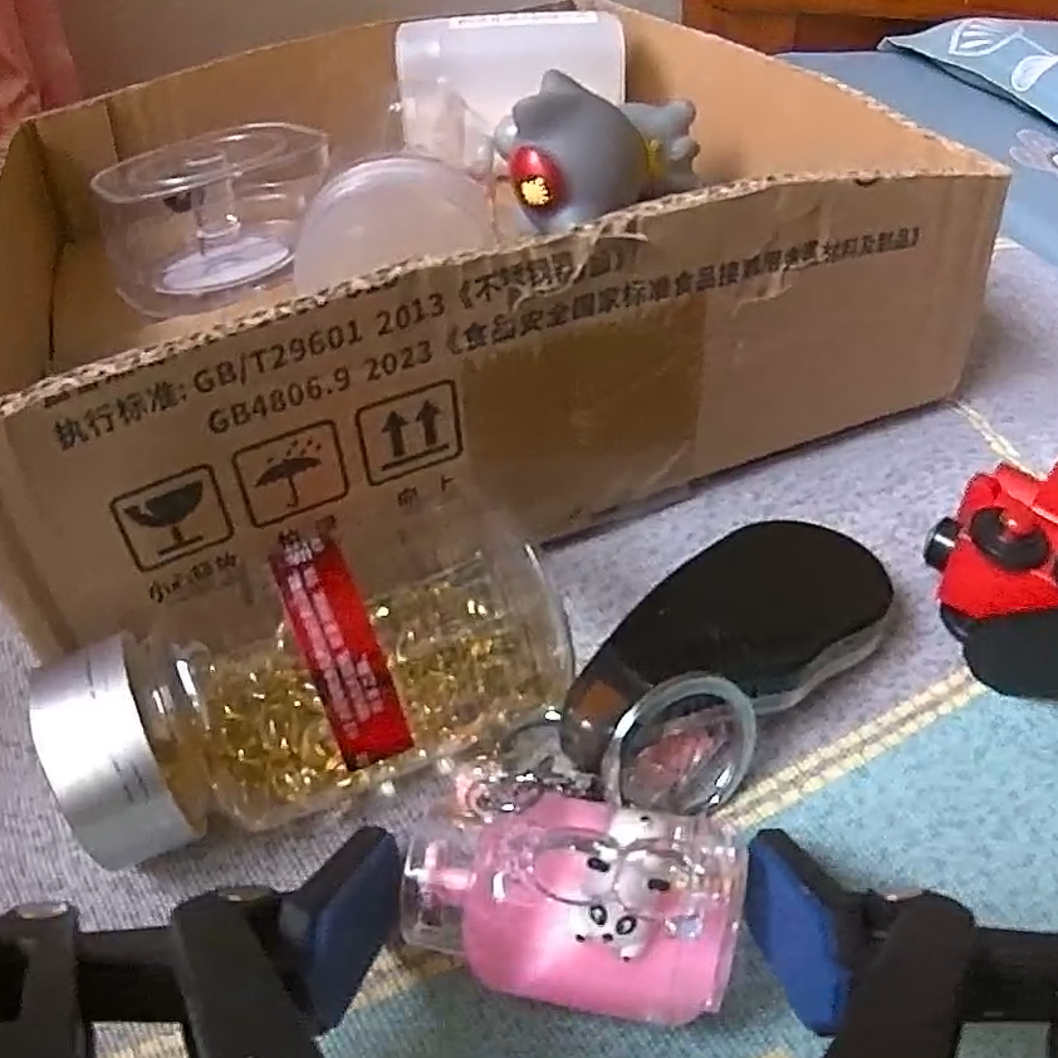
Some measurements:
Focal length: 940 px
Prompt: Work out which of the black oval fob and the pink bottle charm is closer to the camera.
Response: The pink bottle charm is closer to the camera.

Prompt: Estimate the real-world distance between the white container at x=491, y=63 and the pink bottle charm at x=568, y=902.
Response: 29.4 cm

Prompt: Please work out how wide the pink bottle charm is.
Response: I'd estimate 3.1 cm.

